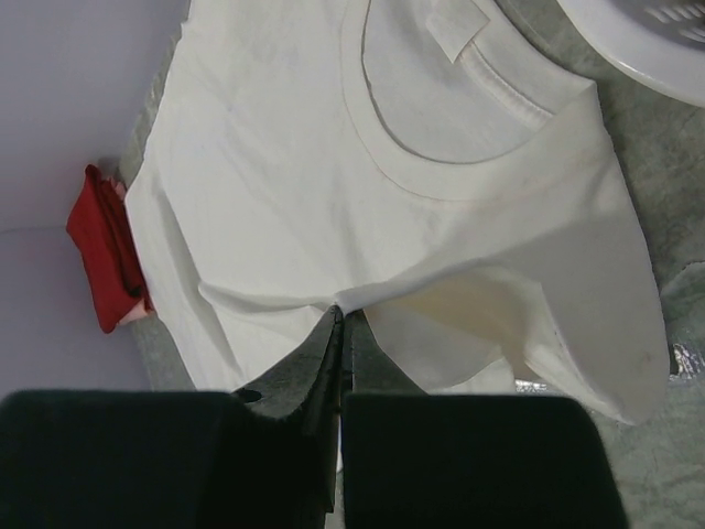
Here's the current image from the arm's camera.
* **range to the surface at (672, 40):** 10.5 centimetres
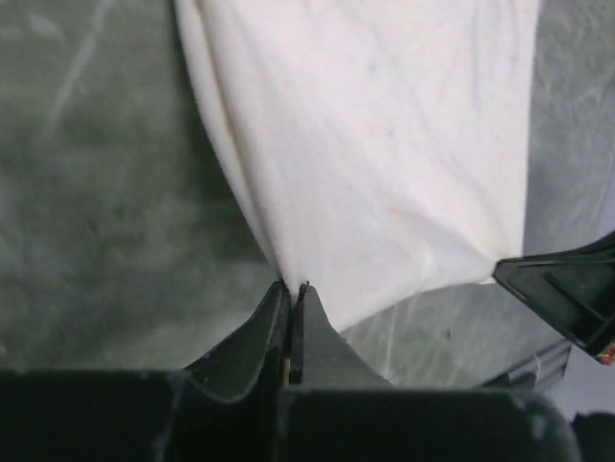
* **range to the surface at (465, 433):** 3.1 centimetres
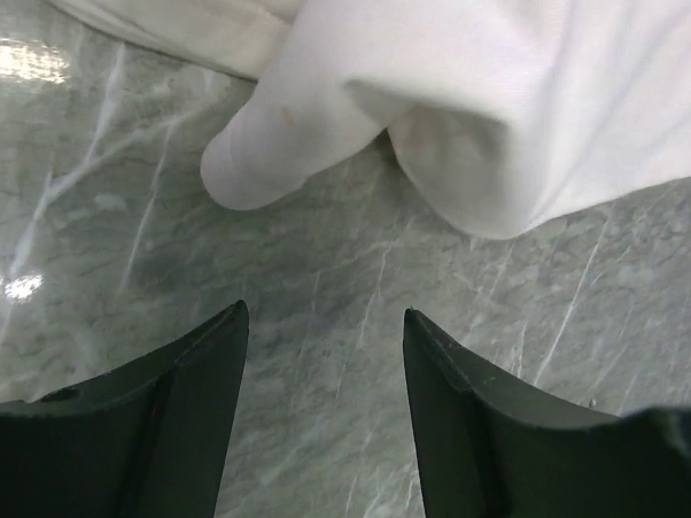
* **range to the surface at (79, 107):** 13.5 centimetres
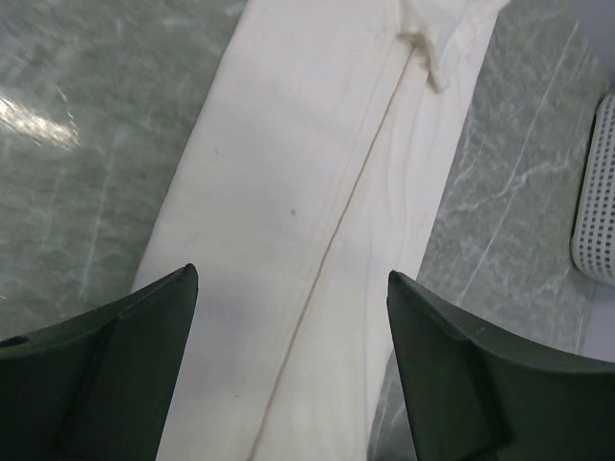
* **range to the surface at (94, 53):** 20.3 centimetres
